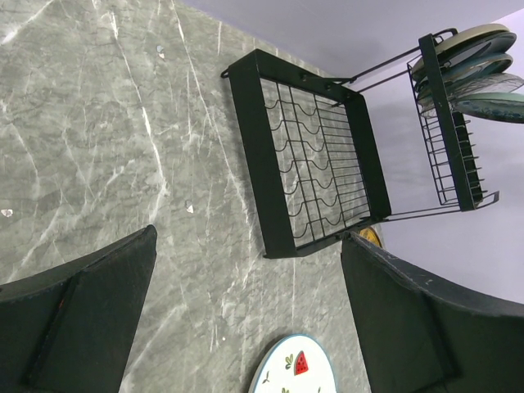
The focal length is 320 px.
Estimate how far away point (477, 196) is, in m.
0.59
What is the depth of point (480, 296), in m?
0.08
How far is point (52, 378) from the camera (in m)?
0.08
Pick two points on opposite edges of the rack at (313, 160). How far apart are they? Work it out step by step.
Physical size: about 29.9 cm
Opposite edges: (247, 160), (452, 111)
Size in the image = sqrt((452 - 247)^2 + (160 - 111)^2) = 211 px
